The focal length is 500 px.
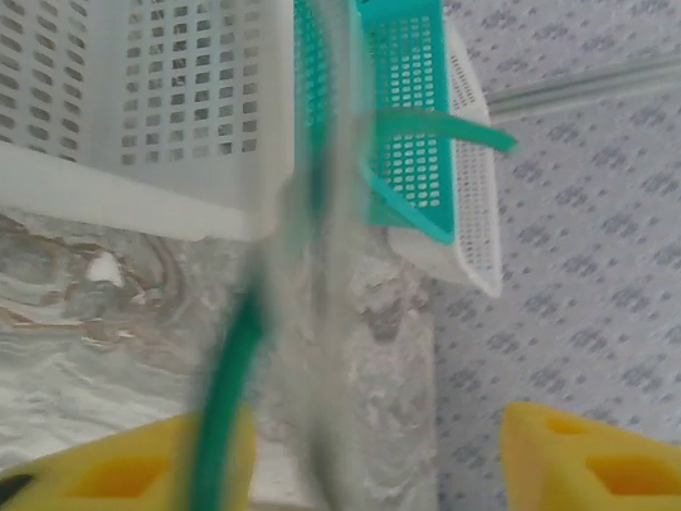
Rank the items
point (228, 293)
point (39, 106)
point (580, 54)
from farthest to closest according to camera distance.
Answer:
1. point (580, 54)
2. point (228, 293)
3. point (39, 106)

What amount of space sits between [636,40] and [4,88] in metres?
0.81

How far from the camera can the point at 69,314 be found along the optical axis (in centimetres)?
25.5

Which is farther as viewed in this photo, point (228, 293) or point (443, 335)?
point (443, 335)

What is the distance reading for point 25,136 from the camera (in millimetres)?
237

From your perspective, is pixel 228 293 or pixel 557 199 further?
pixel 557 199

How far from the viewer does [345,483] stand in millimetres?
480

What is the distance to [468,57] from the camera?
76.3 centimetres

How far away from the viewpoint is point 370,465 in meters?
0.53

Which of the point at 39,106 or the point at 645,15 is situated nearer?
the point at 39,106

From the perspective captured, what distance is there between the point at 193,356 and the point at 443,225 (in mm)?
315

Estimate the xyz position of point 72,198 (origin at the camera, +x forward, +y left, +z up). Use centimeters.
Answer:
(14.7, 7.8, 1.7)

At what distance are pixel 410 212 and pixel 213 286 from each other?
0.565ft

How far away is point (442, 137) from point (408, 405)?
0.34m

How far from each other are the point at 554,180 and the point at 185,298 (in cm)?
68.4

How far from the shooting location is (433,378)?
0.75m

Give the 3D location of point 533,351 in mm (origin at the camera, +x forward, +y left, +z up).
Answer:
(765, -304, -152)

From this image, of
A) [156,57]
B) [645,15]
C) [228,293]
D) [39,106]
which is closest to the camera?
[39,106]

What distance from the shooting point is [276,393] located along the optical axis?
400mm

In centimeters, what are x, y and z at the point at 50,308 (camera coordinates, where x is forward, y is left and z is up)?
(24.7, 14.0, -2.6)

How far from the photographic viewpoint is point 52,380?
244 mm

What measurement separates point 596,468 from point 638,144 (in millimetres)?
843

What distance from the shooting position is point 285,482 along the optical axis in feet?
1.30
